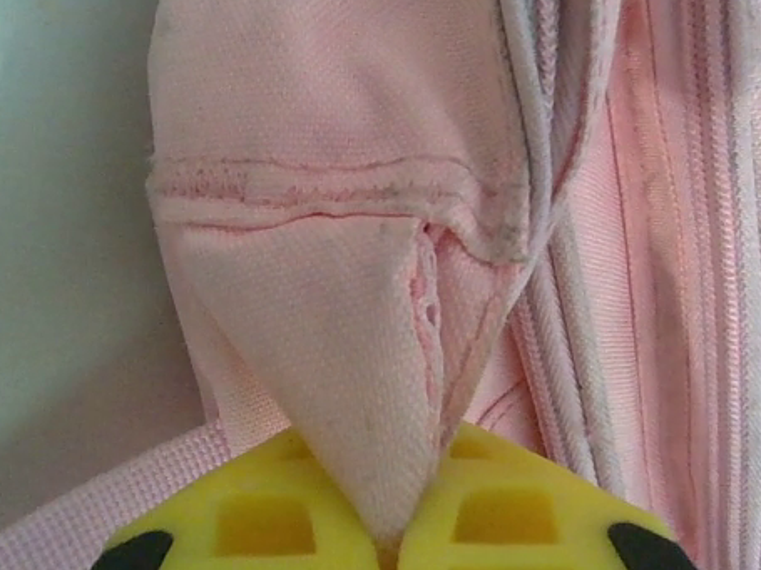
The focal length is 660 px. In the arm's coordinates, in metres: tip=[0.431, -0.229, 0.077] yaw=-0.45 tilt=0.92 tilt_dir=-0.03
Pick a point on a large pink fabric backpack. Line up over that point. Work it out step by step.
Large pink fabric backpack: pixel (531, 94)
Where the gripper would land: (185, 366)
Gap right in the image ~ 0.004 m
Gap up in the image ~ 0.050 m
Image right, in the arm's axes = (cos(yaw), sin(yaw)) = (cos(-0.45), sin(-0.45)) = (0.900, -0.435)
Image up, in the arm's axes = (-sin(yaw), cos(yaw)) = (0.435, 0.900)
Move = gap right * image right + gap up * image up = 0.004 * (0.900, -0.435) + 0.050 * (0.435, 0.900) = (0.025, 0.043) m
New position = tip + move = (0.431, -0.229) + (0.025, 0.043) = (0.456, -0.186) m
Length of the move = sqrt(0.025**2 + 0.043**2) = 0.050 m
Lined up before moving (within 0.02 m)? 0.050 >= 0.02, so no
